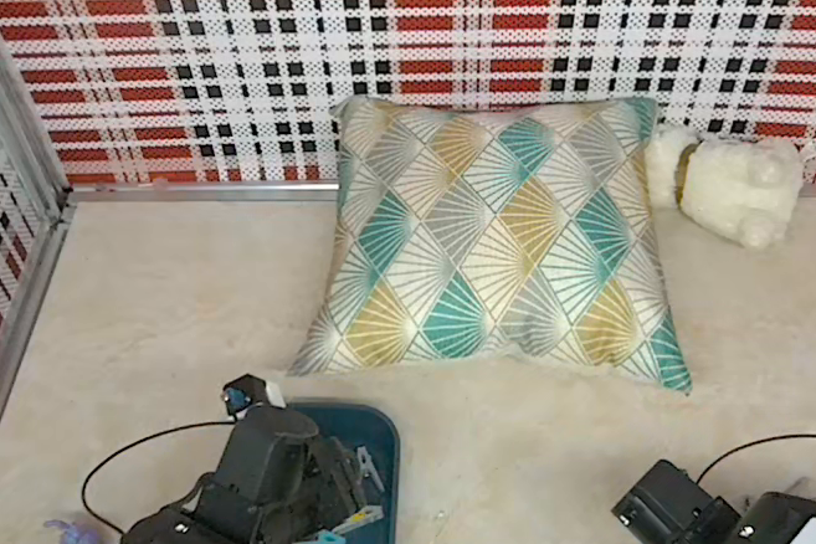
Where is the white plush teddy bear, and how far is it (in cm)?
(723, 193), 112.9 cm
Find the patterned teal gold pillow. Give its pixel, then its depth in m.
(465, 236), 0.964 m
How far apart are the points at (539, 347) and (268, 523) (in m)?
0.371
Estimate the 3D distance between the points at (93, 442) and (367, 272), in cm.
35.8
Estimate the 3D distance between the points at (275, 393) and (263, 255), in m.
0.394
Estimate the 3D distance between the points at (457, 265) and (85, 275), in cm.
51.8
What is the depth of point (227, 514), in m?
0.654
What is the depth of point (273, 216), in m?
1.211
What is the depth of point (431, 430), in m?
0.989
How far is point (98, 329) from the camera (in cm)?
111.1
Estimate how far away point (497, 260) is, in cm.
95.5
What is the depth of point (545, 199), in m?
0.995
